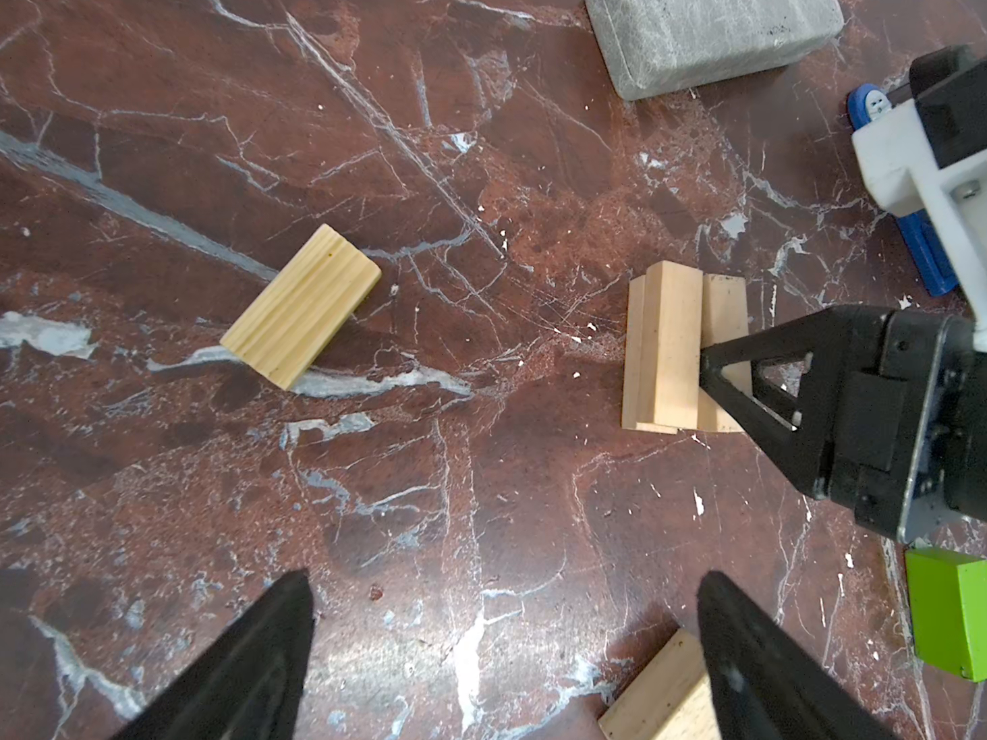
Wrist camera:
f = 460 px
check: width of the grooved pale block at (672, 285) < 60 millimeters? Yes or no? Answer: Yes.
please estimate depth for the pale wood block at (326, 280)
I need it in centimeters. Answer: Approximately 18.6 centimeters.
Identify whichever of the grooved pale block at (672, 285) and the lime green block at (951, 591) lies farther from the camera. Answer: The lime green block.
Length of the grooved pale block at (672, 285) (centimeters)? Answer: Approximately 7.5 centimeters.
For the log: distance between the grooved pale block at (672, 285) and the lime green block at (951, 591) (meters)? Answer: Approximately 0.252 meters.
